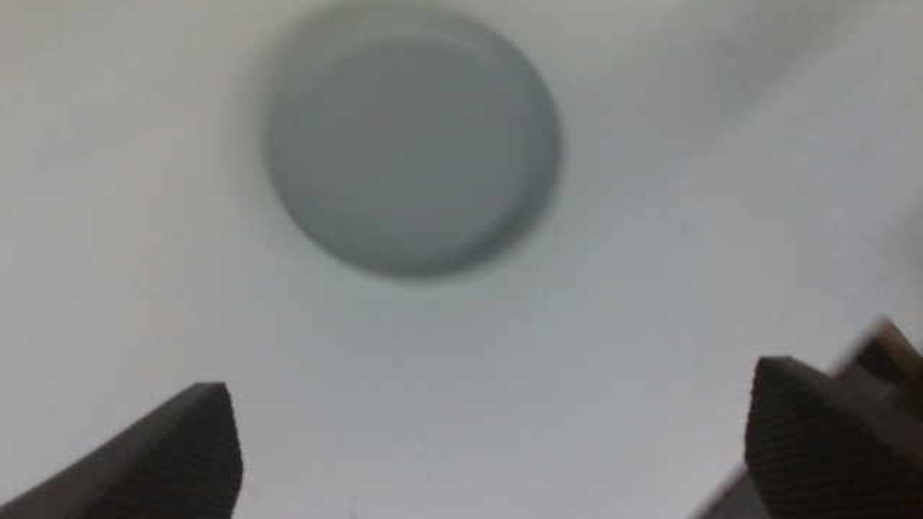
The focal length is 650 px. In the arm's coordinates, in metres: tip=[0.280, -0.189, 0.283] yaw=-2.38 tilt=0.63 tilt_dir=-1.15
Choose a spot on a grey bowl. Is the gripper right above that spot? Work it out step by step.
Grey bowl: pixel (411, 137)
Where the gripper would land: (370, 408)
Error right in the image ≈ 0.027 m
Error up in the image ≈ 0.166 m
Image right, in the arm's axes = (cos(yaw), sin(yaw)) = (cos(-2.38), sin(-2.38)) = (-0.724, -0.690)
Image up, in the arm's axes = (-sin(yaw), cos(yaw)) = (0.690, -0.724)
Move = error right * image right + error up * image up = 0.027 * (-0.724, -0.690) + 0.166 * (0.690, -0.724) = (0.095, -0.139) m
New position = tip + move = (0.280, -0.189) + (0.095, -0.139) = (0.375, -0.328) m
Distance to move = sqrt(0.095^2 + (-0.139)^2) = 0.168 m
Lined up (within 0.02 m)? 0.168 >= 0.02, so no
